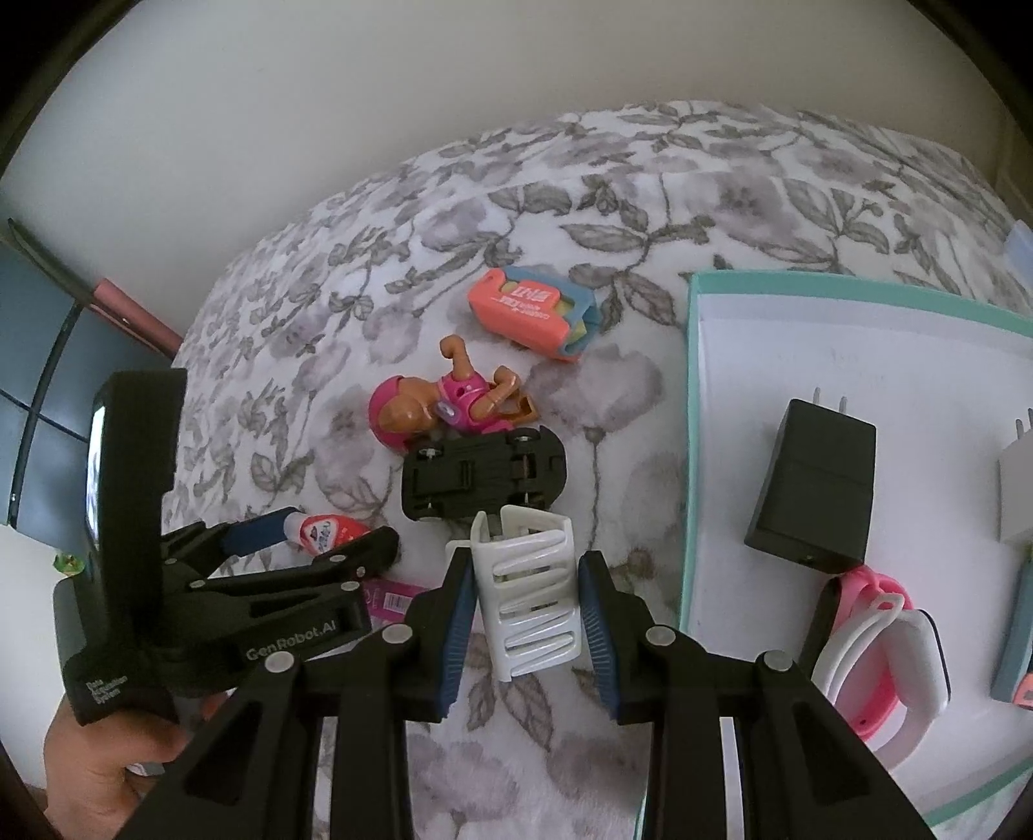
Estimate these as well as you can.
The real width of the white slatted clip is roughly 2.8 centimetres.
